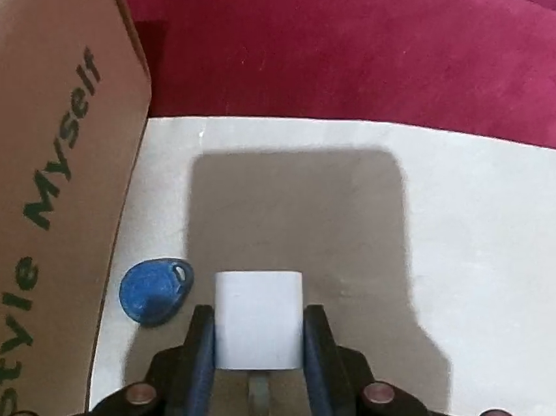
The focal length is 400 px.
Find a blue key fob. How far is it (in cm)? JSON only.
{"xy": [155, 291], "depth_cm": 15.6}
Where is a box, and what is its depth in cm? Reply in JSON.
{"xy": [5, 186], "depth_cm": 9.3}
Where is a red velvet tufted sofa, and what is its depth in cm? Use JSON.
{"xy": [397, 36], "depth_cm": 20.6}
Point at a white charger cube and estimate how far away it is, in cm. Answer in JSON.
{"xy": [259, 316], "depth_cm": 11.0}
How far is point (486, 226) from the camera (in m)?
0.153
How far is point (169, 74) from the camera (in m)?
0.204
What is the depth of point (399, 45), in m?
0.203
